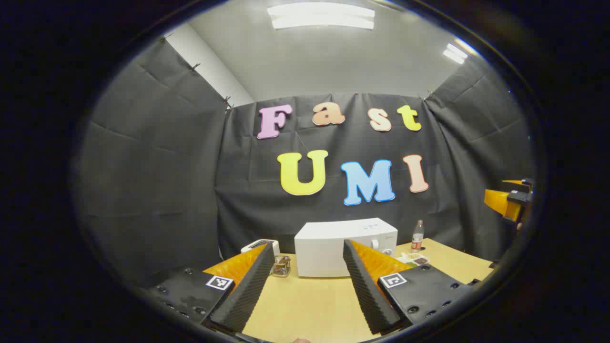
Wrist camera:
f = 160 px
1. Which is the more faraway one, the surface at (252,154) or the white box-shaped microwave oven at (333,247)? Answer in a sentence.
Out of the surface at (252,154) and the white box-shaped microwave oven at (333,247), the one further from the camera is the surface at (252,154).
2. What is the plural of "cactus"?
Cacti or cactuses
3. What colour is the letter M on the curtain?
The letter M is blue.
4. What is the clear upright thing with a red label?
It is a plastic bottle.
5. How far off is the surface at (328,246) from whoever took this picture? Tell me briefly.
The depth of the surface at (328,246) is 56.1 centimetres.
6. What is the depth value of the red label at (416,245)? Answer in a sentence.
The estimated depth of the red label at (416,245) from the camera is 60.3 centimetres.
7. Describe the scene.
Two gripper fingers with black and orange parts reach over a pale wooden table holding a white box-shaped appliance and a few small items. Behind it, black curtains carry colourful letters, and bright lights shine from the ceiling.
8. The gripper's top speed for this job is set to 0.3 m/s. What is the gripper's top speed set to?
0.3 m/s
